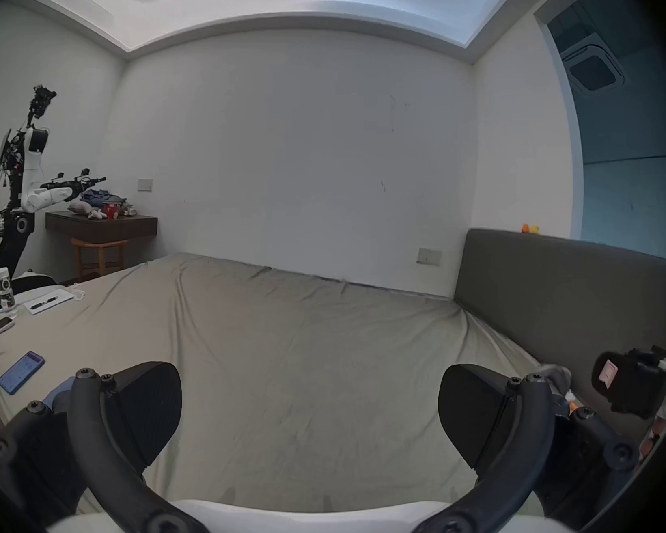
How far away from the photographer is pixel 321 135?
1316mm

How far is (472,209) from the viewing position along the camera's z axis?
1.417 m

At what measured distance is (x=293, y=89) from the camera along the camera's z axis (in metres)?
1.235

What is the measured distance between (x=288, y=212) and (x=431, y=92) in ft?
4.420

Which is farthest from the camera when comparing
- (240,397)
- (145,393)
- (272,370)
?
(272,370)

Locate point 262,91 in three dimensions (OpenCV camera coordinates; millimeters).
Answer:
(-460, -1197, 1230)

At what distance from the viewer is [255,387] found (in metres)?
0.472

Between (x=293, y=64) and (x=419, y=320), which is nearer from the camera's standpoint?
(x=419, y=320)

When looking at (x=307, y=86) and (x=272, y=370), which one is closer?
(x=272, y=370)

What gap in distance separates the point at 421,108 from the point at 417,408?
167.1 centimetres

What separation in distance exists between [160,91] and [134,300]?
1789mm

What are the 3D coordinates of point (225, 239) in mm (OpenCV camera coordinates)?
(-733, -180, 1448)

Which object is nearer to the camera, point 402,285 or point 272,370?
point 272,370

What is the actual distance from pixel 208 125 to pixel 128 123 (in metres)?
0.931

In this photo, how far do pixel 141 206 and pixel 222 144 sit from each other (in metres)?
0.867

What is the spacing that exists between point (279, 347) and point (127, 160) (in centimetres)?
202.9

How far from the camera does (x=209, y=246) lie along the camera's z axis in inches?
57.41

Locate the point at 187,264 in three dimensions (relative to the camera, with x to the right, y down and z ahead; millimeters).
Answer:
(-868, 1, 1204)

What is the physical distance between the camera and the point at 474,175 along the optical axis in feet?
4.485

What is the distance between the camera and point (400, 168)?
136.5cm

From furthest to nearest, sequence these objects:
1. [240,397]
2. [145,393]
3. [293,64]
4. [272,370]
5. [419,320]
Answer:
[293,64]
[419,320]
[272,370]
[240,397]
[145,393]

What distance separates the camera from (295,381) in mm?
529

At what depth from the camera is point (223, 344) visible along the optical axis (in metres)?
0.599
